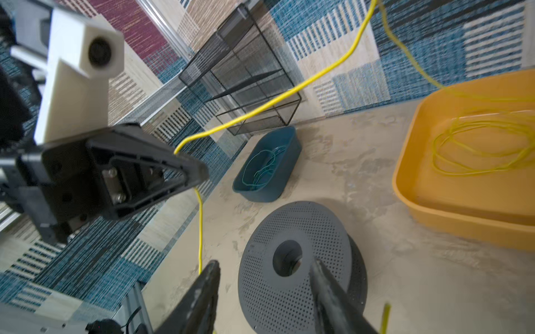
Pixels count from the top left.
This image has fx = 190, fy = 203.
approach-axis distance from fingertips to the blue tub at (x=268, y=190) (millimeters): 337
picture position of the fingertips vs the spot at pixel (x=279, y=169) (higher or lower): lower
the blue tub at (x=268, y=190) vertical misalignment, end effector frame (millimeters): down by 183
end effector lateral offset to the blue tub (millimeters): right by 14
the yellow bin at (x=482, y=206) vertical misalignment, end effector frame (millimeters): down by 71
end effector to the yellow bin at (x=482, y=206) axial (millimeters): 135
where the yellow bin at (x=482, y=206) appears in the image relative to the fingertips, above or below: above
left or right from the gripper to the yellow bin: right
